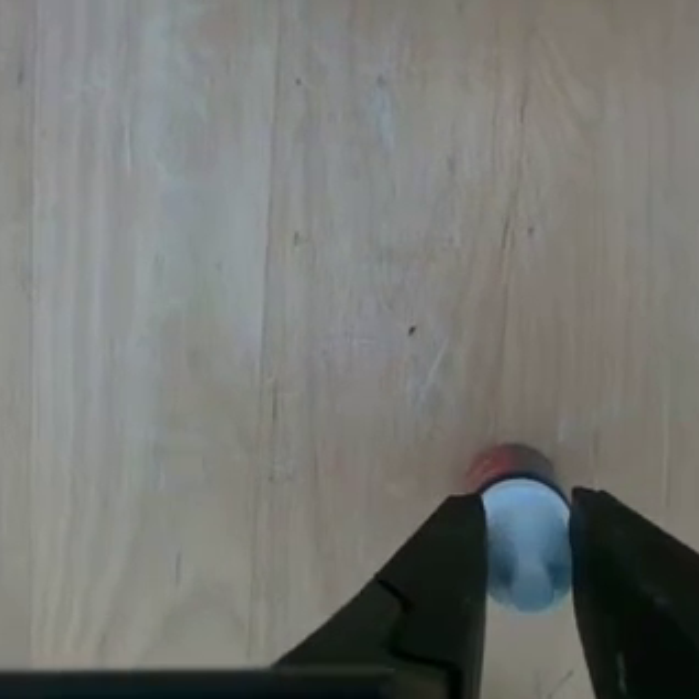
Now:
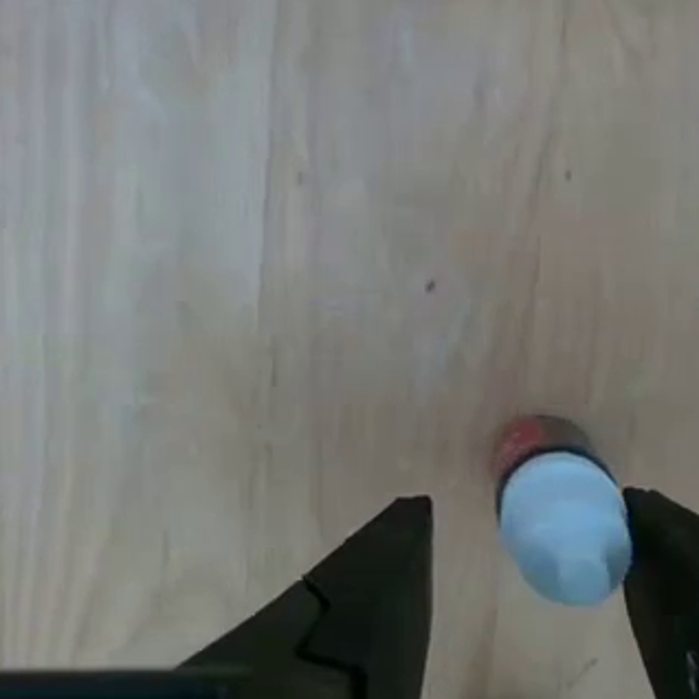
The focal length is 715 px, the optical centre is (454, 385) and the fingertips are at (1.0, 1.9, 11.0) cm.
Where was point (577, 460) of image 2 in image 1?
[533, 485]
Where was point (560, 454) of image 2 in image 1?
[520, 480]
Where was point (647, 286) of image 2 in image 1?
[604, 327]
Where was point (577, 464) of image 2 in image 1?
[533, 488]
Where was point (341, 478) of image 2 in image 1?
[336, 502]
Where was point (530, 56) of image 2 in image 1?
[494, 129]
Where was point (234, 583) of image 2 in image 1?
[239, 601]
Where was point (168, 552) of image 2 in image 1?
[180, 573]
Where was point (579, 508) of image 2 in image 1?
[532, 527]
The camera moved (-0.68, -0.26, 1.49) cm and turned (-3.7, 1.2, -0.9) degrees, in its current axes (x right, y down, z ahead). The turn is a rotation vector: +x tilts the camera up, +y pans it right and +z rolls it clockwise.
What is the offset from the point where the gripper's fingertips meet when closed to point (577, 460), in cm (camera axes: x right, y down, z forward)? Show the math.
Same point in image 1: (533, 485)
Lens distortion: small
With the camera's turn undone = (533, 485) rotated by (3.7, -1.2, 0.9) degrees = (516, 439)
Shift in x = 516 − 577 = -61 px
Pixels from centre = 516 − 454 = 62 px
Depth = (focal length × move right − pixels from centre × move ahead) / shift = (715 × (-0.68) − 62 × 1.49) / (-61) = (-486.2 − 92.38) / (-61) = -578.58 / (-61) = 9.5 cm
Right of the camera = (x − centre x) × depth / focal length = (577 − 454) × 9.5 / 715 = 1.6 cm
Down from the camera = (y − centre y) × depth / focal length = (460 − 385) × 9.5 / 715 = 1.0 cm
From the fingertips = (right, down, depth) − fingertips = (1.6, 1.0, 9.5) − (1.0, 1.9, 11.0) = (0.6, -0.9, -1.5) cm
Between the fingers? maybe
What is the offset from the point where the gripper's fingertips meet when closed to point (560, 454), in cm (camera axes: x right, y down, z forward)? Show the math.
Same point in image 1: (520, 480)
Lens distortion: small
With the camera's turn undone = (520, 480) rotated by (3.7, -1.2, 0.9) degrees = (503, 434)
Shift in x = 503 − 560 = -57 px
Pixels from centre = 503 − 454 = 49 px
Depth = (focal length × move right − pixels from centre × move ahead) / shift = (715 × (-0.68) − 49 × 1.49) / (-57) = (-486.2 − 73.01) / (-57) = -559.21 / (-57) = 9.8 cm
Right of the camera = (x − centre x) × depth / focal length = (560 − 454) × 9.8 / 715 = 1.5 cm
Down from the camera = (y − centre y) × depth / focal length = (454 − 385) × 9.8 / 715 = 0.9 cm
From the fingertips = (right, down, depth) − fingertips = (1.5, 0.9, 9.8) − (1.0, 1.9, 11.0) = (0.5, -1.0, -1.2) cm
Between the fingers? maybe
